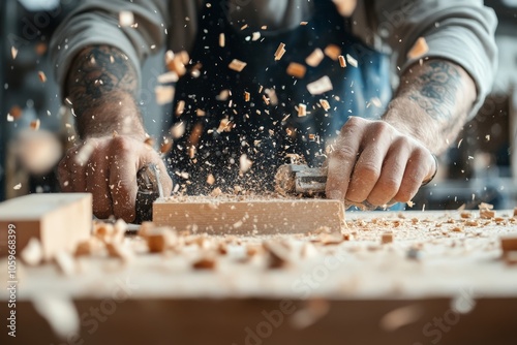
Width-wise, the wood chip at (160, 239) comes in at 0.023 metres.
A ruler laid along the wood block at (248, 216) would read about 0.180 metres.
